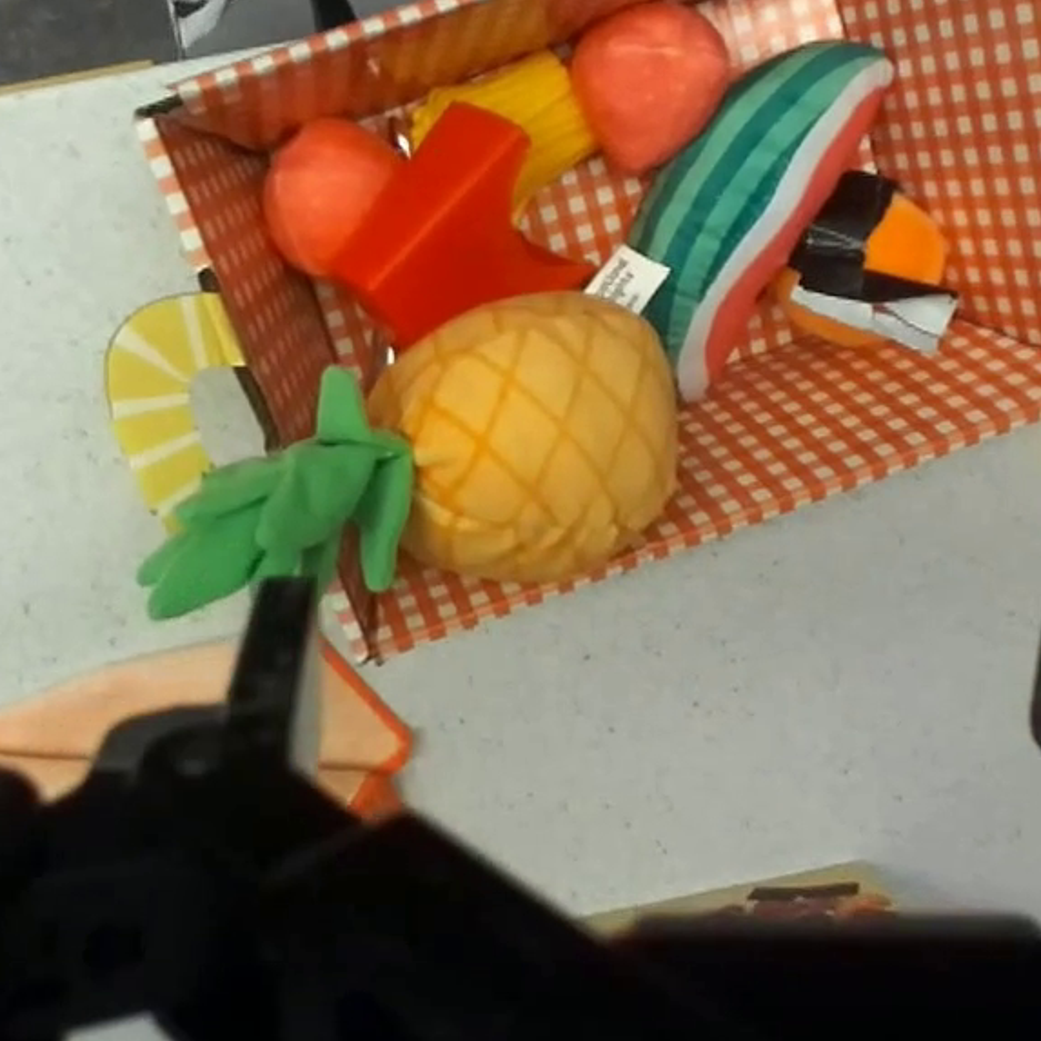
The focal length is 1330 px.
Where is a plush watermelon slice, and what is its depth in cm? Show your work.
Location: (758, 202)
Opposite edges: (674, 158), (798, 234)
Span in pixels = √((798 - 674)² + (234 - 158)²) = 145 px
True span ≈ 4.8 cm
Depth = focal length × true span / span in pixels = 1330 × 4.8 / 145 = 44.0 cm
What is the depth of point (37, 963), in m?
0.110
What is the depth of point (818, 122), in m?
0.430
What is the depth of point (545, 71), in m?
0.447
